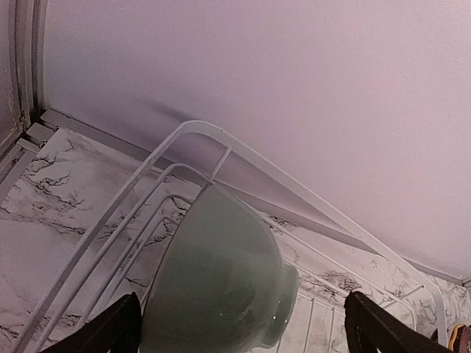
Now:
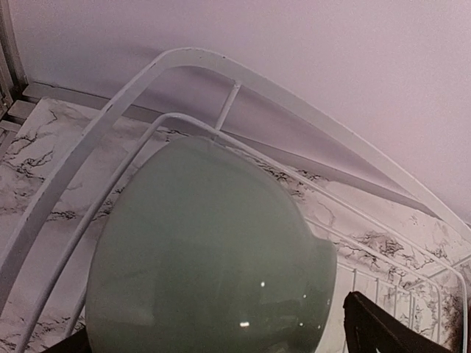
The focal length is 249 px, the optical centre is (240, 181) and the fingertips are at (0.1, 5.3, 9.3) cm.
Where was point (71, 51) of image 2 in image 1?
[92, 92]
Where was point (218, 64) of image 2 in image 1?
[217, 134]
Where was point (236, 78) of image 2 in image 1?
[228, 145]
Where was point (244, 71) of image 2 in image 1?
[235, 142]
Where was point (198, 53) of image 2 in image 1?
[204, 125]
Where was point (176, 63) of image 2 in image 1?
[189, 130]
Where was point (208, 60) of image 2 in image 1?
[210, 130]
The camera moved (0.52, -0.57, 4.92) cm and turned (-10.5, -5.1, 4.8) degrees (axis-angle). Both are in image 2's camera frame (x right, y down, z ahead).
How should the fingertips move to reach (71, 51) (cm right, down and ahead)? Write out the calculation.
In image 1: (92, 92)
Lens distortion: too large to triangulate
Estimated depth ≈ 17.1 cm
Right of the camera ≈ -15.5 cm
Down from the camera ≈ -12.1 cm
From the fingertips = (right, down, depth) − fingertips = (-15.5, -12.1, 17.1) − (0.1, 5.3, 9.3) = (-15.6, -17.4, 7.8) cm
If I closed now, would that point be between the fingertips? no
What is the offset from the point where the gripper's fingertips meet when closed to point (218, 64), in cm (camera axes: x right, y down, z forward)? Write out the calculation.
In image 1: (217, 134)
Lens distortion: too large to triangulate
Estimated depth ≈ 10.3 cm
Right of the camera ≈ -1.0 cm
Down from the camera ≈ -5.3 cm
From the fingertips = (right, down, depth) − fingertips = (-1.0, -5.3, 10.3) − (0.1, 5.3, 9.3) = (-1.1, -10.6, 1.0) cm
If I closed now, would that point be between the fingertips? no
